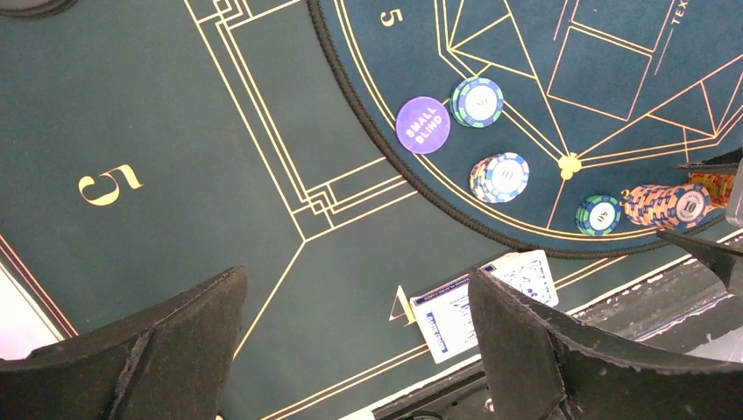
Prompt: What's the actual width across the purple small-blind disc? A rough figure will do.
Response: About 5 cm.

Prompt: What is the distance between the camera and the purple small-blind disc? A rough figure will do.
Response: About 32 cm.

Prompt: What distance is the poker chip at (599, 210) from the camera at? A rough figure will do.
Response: About 36 cm.

